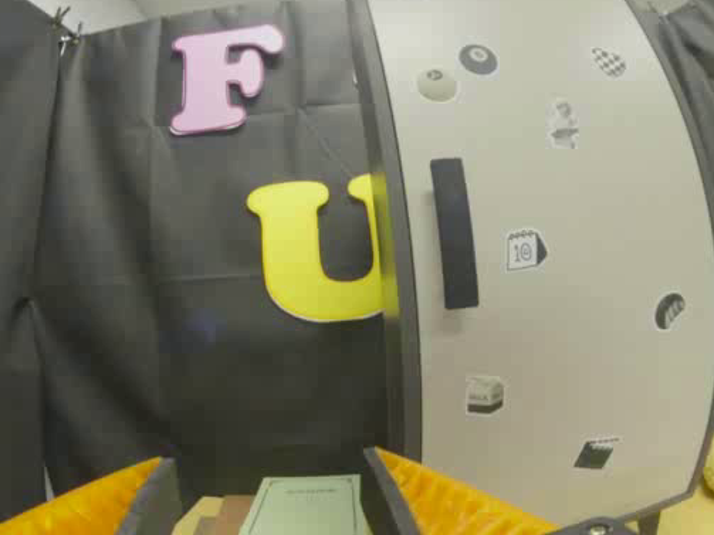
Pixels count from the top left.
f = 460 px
Question: Locate a cabinet and estimate the distance from the camera (cm).
Answer: (550, 243), 41.0 centimetres

Question: Is a dark handle in the frame?
Answer: yep

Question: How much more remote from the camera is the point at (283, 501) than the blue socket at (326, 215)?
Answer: not found

